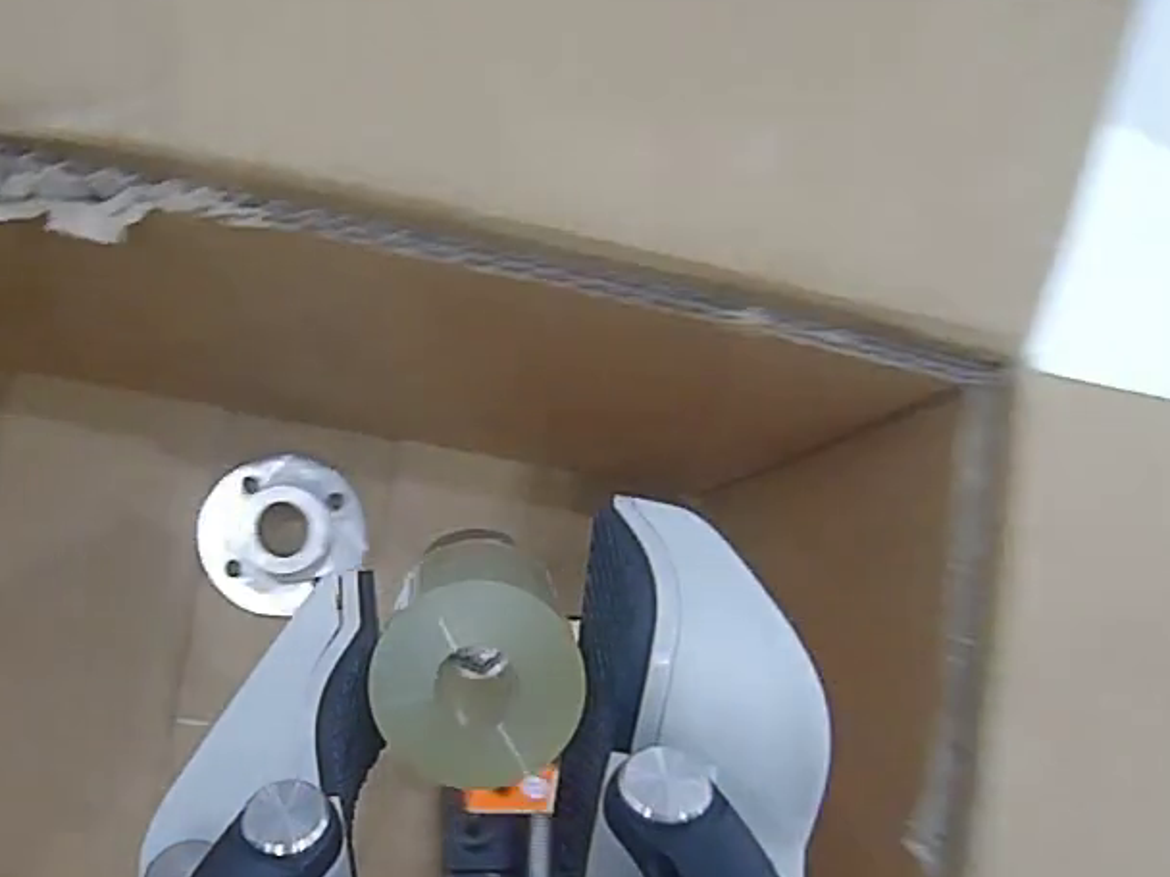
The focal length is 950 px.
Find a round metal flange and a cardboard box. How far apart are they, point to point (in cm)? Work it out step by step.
Round metal flange: pixel (283, 522), depth ≈ 33.3 cm
Cardboard box: pixel (497, 14), depth ≈ 17.5 cm
Difference across the image ≈ 11.8 cm
Depth difference = 33.3 - 17.5 = 15.8 cm
Distance = √(difference across the image² + depth difference²) = √(11.8² + 15.8²) = 19.7 cm
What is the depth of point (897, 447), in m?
0.235
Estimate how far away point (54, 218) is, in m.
0.198
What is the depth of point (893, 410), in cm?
23.2
